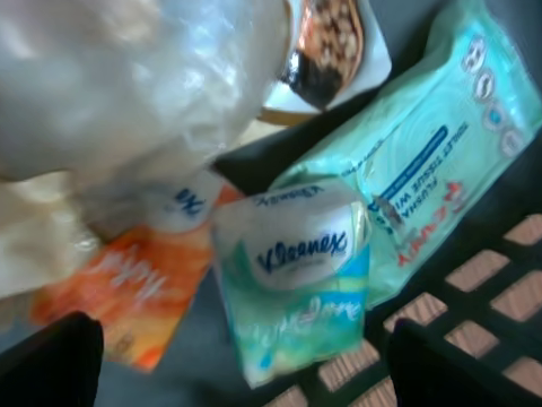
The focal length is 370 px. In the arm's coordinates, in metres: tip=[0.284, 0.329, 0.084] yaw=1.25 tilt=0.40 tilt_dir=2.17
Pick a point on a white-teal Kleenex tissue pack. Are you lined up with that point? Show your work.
White-teal Kleenex tissue pack: pixel (297, 283)
Spot straight below the gripper: (217, 292)
Offset right in the image ≈ 0.025 m
Offset up in the image ≈ 0.004 m
Image right, in the arm's axes = (cos(yaw), sin(yaw)) = (cos(1.25), sin(1.25)) = (0.315, 0.949)
Image up, in the arm's axes = (-sin(yaw), cos(yaw)) = (-0.949, 0.315)
Move = offset right × image right + offset up × image up = 0.025 × (0.315, 0.949) + 0.004 × (-0.949, 0.315) = (0.004, 0.025) m
New position = tip + move = (0.284, 0.329) + (0.004, 0.025) = (0.288, 0.354) m
Length of the move = √(0.004² + 0.025²) = 0.025 m
Lined up (within 0.02 m)? 0.025 ≥ 0.02, so no
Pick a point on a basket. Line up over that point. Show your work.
Basket: pixel (512, 283)
Spot straight below the gripper: (217, 292)
Offset right in the image ≈ 0.122 m
Offset up in the image ≈ -0.005 m (as if seen from straight overhead; perspective puts the point's pixel above the landing spot)
Image right, in the arm's axes = (cos(yaw), sin(yaw)) = (cos(1.25), sin(1.25)) = (0.315, 0.949)
Image up, in the arm's axes = (-sin(yaw), cos(yaw)) = (-0.949, 0.315)
Move = offset right × image right + offset up × image up = 0.122 × (0.315, 0.949) + (-0.005) × (-0.949, 0.315) = (0.043, 0.114) m
New position = tip + move = (0.284, 0.329) + (0.043, 0.114) = (0.327, 0.443) m
Length of the move = √(0.043² + 0.114²) = 0.122 m
Lined up to begin with (within 0.02 m)? 0.122 ≥ 0.02, so no
